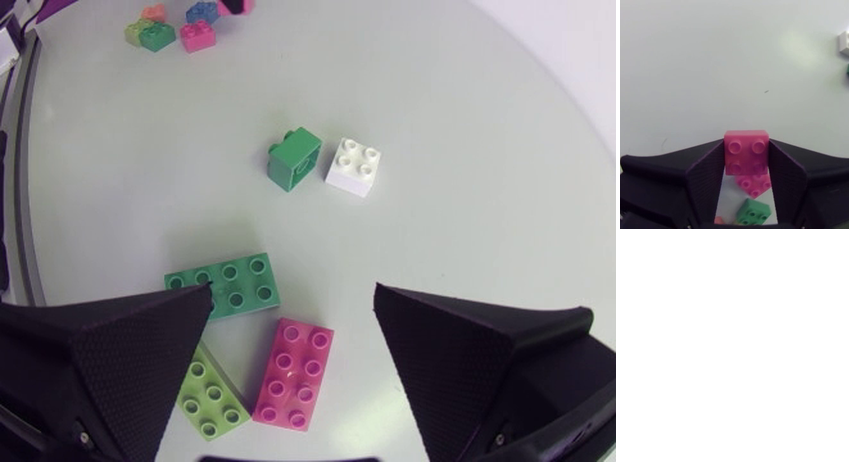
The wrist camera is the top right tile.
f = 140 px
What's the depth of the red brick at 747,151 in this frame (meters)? The range from the camera to the red brick at 747,151 is 0.104 m.
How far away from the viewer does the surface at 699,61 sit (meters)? The z-distance from the camera to the surface at 699,61 is 0.156 m.
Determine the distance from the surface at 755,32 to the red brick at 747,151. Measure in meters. distance from the surface at 755,32 to the red brick at 747,151 is roughly 0.136 m
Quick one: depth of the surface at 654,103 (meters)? Along the camera's viewing axis, the surface at 654,103 is 0.158 m out.
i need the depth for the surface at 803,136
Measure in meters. The surface at 803,136 sits 0.156 m from the camera.
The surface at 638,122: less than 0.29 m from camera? yes
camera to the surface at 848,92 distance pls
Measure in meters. The camera is separated from the surface at 848,92 by 0.153 m.
